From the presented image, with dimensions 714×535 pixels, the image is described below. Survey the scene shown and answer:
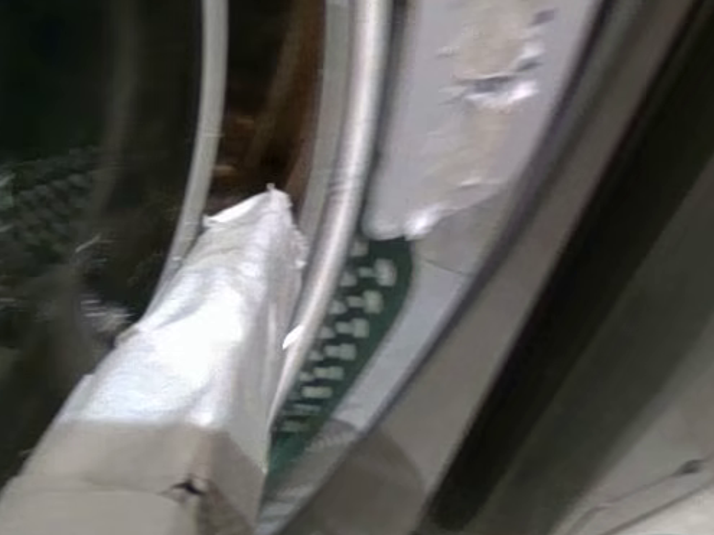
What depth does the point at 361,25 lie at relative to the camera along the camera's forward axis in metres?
0.148

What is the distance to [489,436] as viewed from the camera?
52.7 cm

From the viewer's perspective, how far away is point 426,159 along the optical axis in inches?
7.37

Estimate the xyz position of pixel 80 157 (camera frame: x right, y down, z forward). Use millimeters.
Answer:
(-44, -18, 155)

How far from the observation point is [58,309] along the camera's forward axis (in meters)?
0.179

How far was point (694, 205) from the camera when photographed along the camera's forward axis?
35.1cm

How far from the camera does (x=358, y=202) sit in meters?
0.182

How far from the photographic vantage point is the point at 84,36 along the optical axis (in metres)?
0.138

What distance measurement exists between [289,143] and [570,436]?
1.267 ft

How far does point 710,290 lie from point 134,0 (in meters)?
0.336

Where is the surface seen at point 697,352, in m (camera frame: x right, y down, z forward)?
(0.173, 0.043, 0.459)

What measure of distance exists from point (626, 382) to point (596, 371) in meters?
0.028

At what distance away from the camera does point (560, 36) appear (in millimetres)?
190

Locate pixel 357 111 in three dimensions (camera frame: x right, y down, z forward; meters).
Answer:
(0.000, -0.027, 0.163)

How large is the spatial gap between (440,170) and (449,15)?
0.042 meters

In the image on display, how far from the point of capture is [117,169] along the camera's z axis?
0.529 ft
